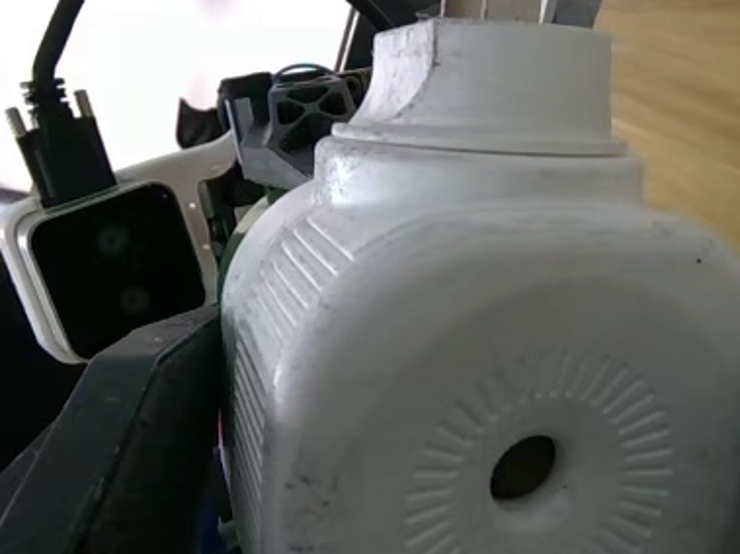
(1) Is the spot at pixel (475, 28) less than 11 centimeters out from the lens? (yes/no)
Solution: yes
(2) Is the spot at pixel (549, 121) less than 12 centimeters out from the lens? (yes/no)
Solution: yes
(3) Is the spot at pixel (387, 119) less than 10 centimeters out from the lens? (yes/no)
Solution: yes
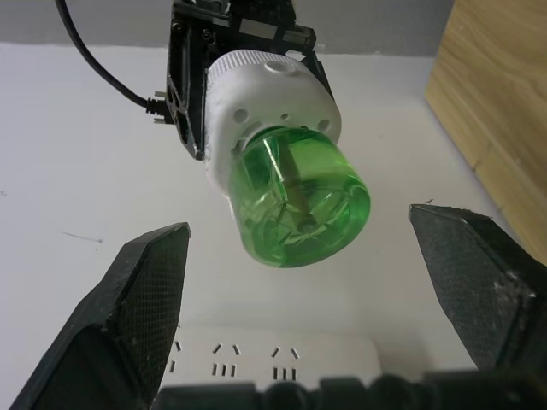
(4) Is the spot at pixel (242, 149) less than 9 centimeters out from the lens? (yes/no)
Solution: no
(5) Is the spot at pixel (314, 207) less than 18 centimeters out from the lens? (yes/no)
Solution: yes
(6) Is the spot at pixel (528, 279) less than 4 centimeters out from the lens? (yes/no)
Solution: no
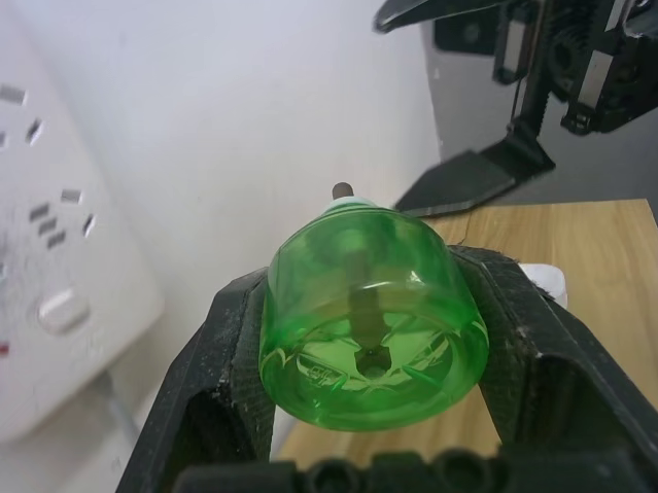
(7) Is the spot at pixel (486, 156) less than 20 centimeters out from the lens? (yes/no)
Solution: yes
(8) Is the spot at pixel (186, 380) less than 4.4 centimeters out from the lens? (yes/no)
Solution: no
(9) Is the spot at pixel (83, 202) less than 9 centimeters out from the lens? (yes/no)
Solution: no
